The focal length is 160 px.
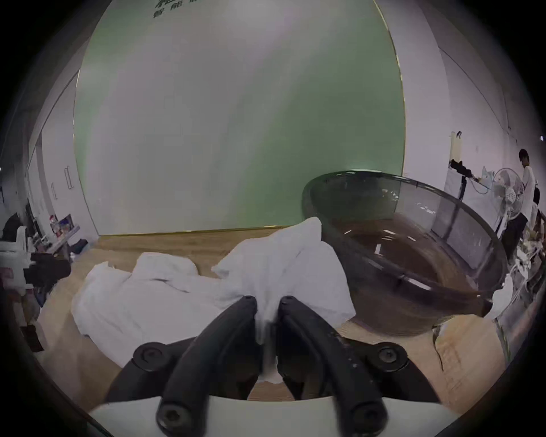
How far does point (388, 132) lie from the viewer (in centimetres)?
31.8

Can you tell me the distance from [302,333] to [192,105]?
0.43 metres

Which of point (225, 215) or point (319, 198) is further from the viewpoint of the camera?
point (225, 215)

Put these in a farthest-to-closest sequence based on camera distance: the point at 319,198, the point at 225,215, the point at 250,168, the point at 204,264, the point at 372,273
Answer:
the point at 225,215, the point at 250,168, the point at 204,264, the point at 319,198, the point at 372,273

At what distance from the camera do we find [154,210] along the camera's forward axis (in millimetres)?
392

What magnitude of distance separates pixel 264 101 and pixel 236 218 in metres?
0.29

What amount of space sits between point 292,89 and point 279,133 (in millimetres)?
111

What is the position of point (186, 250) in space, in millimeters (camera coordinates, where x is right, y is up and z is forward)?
(-213, -78, 355)

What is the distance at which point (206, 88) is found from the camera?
0.873 ft

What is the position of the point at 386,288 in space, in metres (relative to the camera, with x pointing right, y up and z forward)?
(0.091, -0.056, 0.101)

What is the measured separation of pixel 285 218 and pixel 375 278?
323 mm

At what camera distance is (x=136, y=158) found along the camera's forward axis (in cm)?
31.9

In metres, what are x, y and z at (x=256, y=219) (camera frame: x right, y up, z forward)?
(-0.045, -0.002, 0.420)

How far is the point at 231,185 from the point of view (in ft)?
1.23

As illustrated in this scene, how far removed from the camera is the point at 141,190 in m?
0.36

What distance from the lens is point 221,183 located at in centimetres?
37.2

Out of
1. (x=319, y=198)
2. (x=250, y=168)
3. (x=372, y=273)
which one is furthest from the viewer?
(x=250, y=168)

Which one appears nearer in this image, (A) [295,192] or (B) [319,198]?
(B) [319,198]

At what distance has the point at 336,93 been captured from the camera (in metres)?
0.28

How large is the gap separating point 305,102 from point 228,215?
335 mm

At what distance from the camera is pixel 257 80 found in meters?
0.27

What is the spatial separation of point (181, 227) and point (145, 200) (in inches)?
5.56
